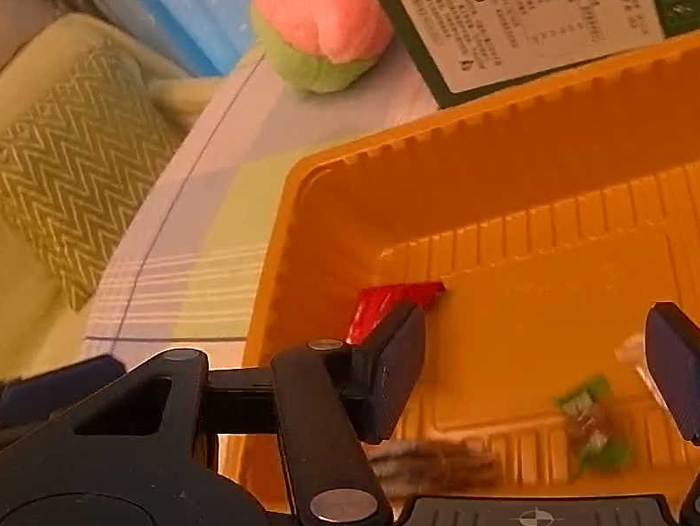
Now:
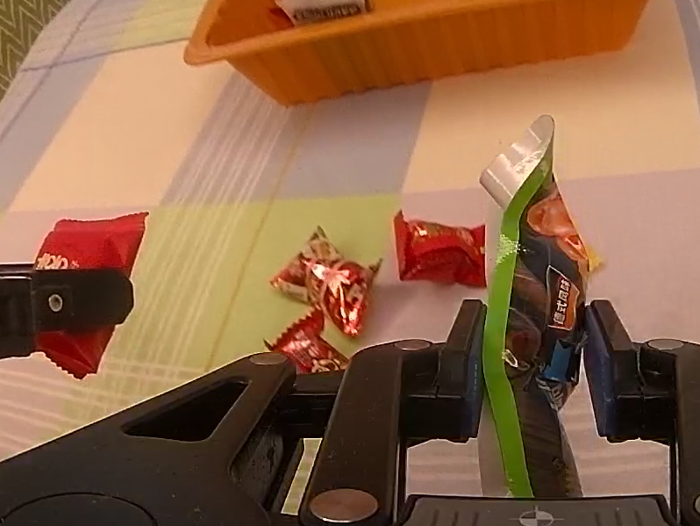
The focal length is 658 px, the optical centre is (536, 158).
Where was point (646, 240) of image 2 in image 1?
out of view
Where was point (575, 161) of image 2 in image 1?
out of view
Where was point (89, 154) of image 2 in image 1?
hidden
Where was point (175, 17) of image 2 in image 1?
[231, 294]
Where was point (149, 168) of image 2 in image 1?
out of view
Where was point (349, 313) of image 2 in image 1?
out of view
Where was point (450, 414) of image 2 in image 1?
on the gripper
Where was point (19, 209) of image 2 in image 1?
out of view
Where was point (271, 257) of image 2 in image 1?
out of view
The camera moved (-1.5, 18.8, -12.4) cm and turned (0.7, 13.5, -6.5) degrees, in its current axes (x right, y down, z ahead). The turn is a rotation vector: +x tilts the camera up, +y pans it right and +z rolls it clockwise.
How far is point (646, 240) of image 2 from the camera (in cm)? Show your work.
Match in image 1: out of view, so can't triangulate
Depth ≈ 27.5 cm
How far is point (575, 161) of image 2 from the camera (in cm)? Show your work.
Match in image 1: out of view, so can't triangulate
Depth ≈ 31.4 cm
